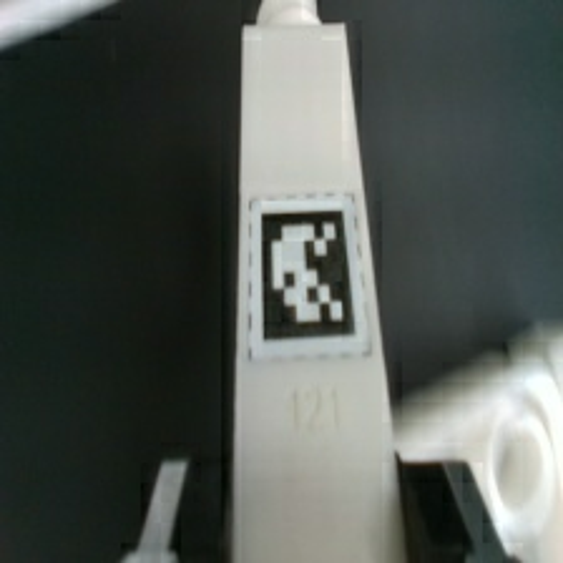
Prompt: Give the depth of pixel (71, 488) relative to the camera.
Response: Roughly 7.2 inches from the viewpoint.

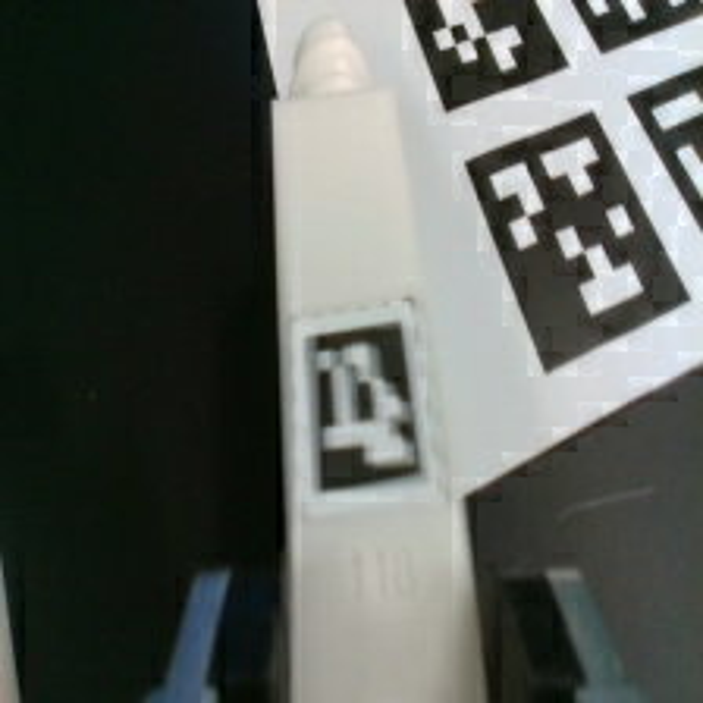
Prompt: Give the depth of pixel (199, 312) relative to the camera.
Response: Roughly 5.4 inches from the viewpoint.

